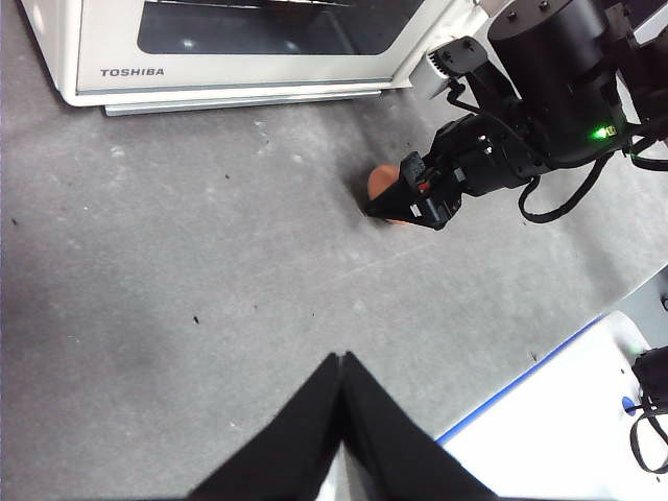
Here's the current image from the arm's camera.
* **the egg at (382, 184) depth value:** 0.430 metres
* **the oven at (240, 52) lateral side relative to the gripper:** Left
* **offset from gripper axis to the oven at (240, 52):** Left 0.074 metres; up 0.085 metres
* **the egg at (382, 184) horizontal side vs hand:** Right
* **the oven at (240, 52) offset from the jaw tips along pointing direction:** 0.268 metres
